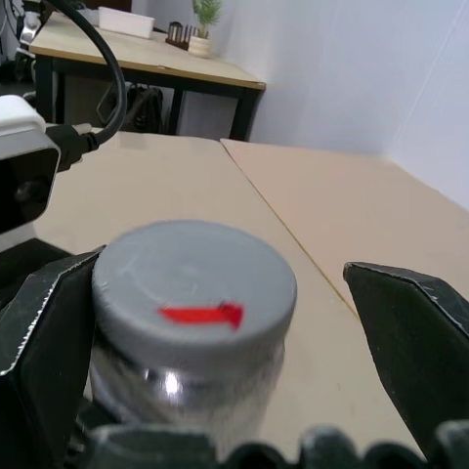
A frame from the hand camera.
Input: is the small round grey lid thinner than 7.9 centimetres across
Output: yes
